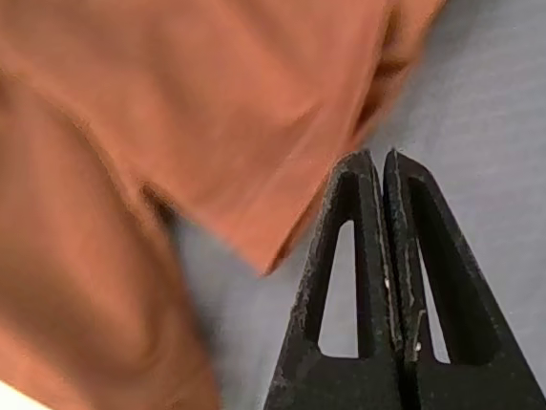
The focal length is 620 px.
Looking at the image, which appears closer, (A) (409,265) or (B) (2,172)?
(A) (409,265)

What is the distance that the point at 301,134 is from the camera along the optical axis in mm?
259

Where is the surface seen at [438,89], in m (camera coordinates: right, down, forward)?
(0.070, -0.049, 0.255)

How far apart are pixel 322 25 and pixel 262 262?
0.350 ft

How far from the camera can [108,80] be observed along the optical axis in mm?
290

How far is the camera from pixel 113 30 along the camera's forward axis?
0.287 m

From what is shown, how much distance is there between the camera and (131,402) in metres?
0.302

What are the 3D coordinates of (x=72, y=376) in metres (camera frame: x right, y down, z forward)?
(-0.092, 0.078, 0.292)

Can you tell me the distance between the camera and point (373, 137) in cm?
27.0

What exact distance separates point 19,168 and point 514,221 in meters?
0.233

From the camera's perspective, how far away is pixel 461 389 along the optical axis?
0.078 meters

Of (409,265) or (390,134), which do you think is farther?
(390,134)

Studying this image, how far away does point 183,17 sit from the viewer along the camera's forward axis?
0.265 metres

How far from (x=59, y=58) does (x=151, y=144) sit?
6.4 cm

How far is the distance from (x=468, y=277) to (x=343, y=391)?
27 millimetres

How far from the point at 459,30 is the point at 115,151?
0.162 meters

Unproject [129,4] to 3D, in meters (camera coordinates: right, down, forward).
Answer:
(-0.064, -0.089, 0.279)

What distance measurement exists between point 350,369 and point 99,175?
243 millimetres

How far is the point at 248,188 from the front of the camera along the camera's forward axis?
0.893 ft

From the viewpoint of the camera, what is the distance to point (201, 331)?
1.071 ft

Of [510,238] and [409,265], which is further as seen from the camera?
[510,238]
